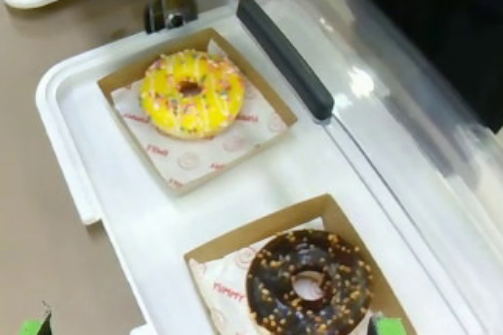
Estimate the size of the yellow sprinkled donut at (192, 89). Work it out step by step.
Real size ~ 9.3 cm
Opposite edges: (140, 94), (243, 94)
Apparent size = 243 - 140 = 103 px
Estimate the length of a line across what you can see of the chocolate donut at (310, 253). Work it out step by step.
Real size ~ 9.2 cm
Opposite edges: (246, 288), (371, 288)
Apparent size = 371 - 246 = 125 px
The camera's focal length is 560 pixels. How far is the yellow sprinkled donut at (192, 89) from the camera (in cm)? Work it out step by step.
Depth = focal length * real size / apparent size = 560 * 9.3 / 103 = 50.6 cm
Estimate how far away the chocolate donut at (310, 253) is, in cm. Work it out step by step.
Depth = focal length * real size / apparent size = 560 * 9.2 / 125 = 41.2 cm
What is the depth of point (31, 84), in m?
0.561
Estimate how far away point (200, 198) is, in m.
0.475
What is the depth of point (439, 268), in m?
0.250
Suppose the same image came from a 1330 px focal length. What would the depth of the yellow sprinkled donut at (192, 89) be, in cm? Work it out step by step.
Depth = focal length * real size / apparent size = 1330 * 9.3 / 103 = 120.1 cm
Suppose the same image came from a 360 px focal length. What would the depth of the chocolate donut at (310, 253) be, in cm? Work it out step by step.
Depth = focal length * real size / apparent size = 360 * 9.2 / 125 = 26.5 cm
